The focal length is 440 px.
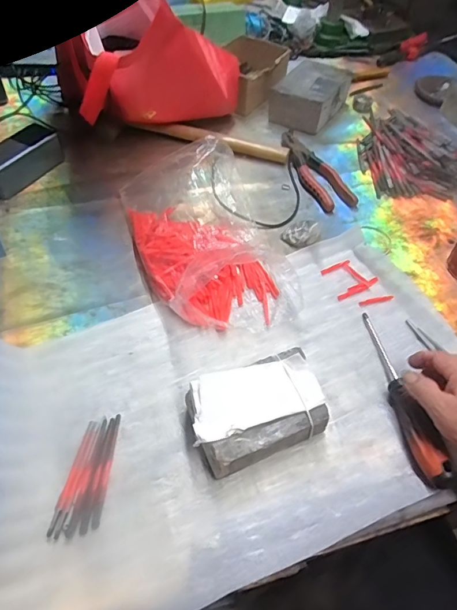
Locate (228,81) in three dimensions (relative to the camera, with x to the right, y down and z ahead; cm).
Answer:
(0.0, -37.9, 74.1)

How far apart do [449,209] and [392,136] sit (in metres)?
0.180

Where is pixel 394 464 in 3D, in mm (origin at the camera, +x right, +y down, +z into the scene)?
(158, 152, 415)

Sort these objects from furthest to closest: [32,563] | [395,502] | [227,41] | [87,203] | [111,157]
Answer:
[227,41]
[111,157]
[87,203]
[395,502]
[32,563]

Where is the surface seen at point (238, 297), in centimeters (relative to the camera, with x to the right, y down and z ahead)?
(1.2, -1.0, 53.5)

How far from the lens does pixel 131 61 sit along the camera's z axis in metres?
0.553

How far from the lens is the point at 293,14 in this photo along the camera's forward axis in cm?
108.0

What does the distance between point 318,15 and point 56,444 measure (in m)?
1.191

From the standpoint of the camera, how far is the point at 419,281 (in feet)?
1.863

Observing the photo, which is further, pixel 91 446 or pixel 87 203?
pixel 87 203

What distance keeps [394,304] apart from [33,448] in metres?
0.432

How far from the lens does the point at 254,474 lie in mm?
407

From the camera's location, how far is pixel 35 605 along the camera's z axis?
0.331m

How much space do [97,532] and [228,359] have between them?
0.682ft

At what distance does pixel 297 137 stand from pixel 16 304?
53.1 centimetres

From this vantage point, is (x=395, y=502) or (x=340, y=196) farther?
(x=340, y=196)

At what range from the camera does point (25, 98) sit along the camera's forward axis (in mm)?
824

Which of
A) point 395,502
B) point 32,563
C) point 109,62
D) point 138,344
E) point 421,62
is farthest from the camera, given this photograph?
point 421,62

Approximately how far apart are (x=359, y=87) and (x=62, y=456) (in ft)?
3.050

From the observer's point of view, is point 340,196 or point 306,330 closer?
point 306,330

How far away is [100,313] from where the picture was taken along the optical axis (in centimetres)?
52.6

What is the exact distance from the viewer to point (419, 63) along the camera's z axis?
41.32 inches

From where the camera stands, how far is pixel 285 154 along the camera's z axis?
71.9 cm
